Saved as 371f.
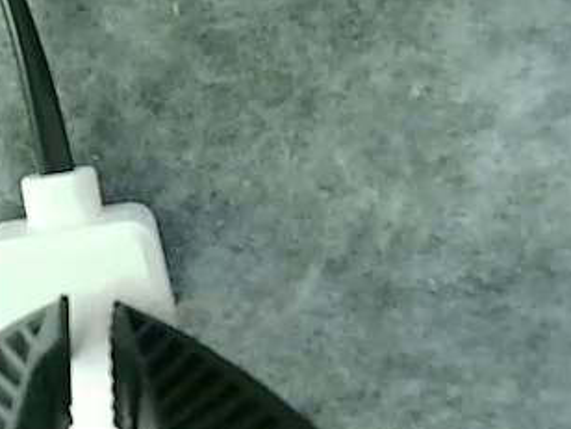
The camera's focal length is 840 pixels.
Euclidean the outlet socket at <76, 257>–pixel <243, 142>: 2.9 centimeters.
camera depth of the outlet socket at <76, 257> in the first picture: 11.7 centimeters.
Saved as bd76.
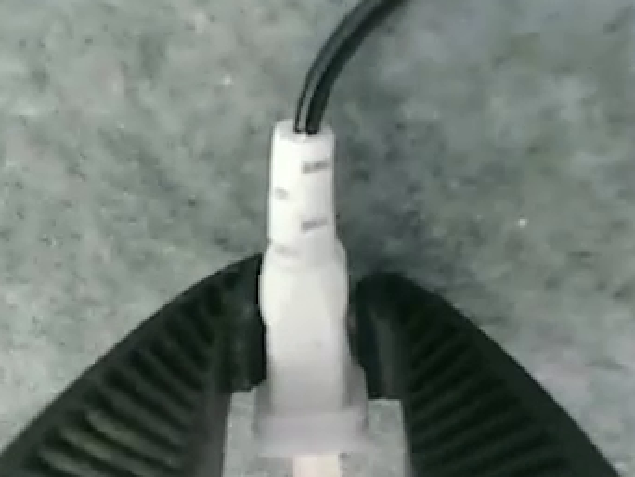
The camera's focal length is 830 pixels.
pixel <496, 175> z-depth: 10.3 centimeters.
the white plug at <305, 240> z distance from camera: 10.5 centimeters.
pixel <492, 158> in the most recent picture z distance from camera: 10.1 centimeters.
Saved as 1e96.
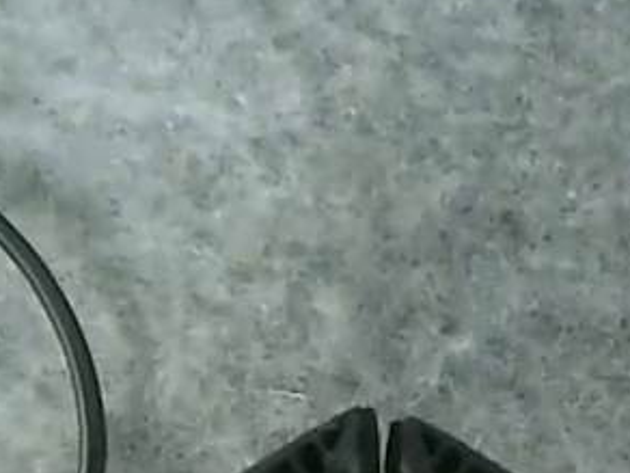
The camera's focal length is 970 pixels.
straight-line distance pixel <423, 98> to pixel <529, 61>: 1.8 centimeters.
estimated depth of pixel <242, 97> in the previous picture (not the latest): 10.8 centimeters.
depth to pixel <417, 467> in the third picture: 11.8 centimeters.
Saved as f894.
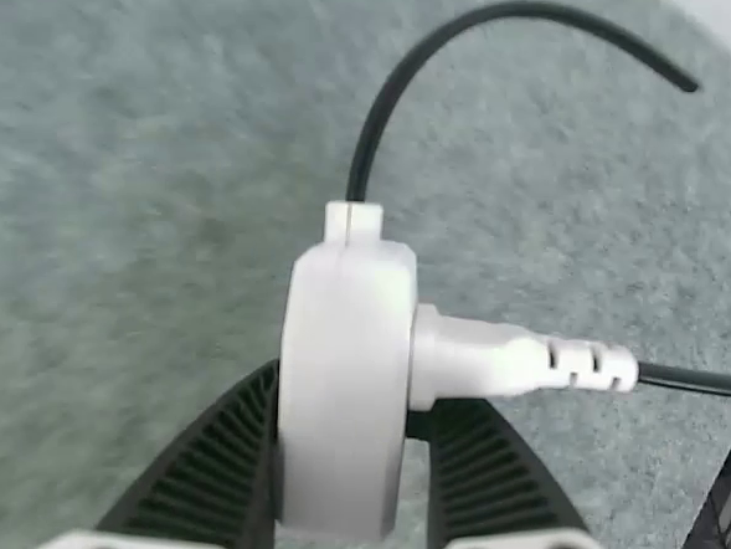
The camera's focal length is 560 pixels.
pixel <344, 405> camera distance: 10.4 centimeters.
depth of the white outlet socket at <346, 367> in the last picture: 10.4 centimeters.
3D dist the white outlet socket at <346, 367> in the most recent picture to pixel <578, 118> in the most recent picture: 21.4 centimeters.
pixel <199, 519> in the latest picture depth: 8.1 centimeters.
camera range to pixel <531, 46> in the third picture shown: 15.3 centimeters.
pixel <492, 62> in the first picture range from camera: 12.4 centimeters.
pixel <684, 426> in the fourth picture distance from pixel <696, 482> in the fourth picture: 2.3 centimeters.
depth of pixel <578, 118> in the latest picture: 26.6 centimeters.
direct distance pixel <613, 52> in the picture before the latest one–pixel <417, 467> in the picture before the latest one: 7.5 centimeters.
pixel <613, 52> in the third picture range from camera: 15.1 centimeters.
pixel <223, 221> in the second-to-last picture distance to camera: 15.6 centimeters.
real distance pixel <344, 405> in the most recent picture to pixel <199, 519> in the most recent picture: 3.2 centimeters.
